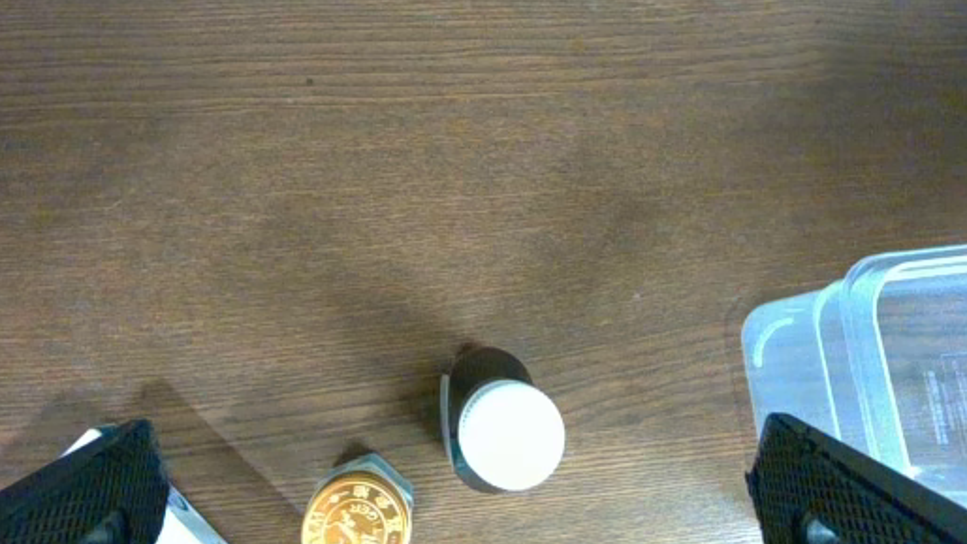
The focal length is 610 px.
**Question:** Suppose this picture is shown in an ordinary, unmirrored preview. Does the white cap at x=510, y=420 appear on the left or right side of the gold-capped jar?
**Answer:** right

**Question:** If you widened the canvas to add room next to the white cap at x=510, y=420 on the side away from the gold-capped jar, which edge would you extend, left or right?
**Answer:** right

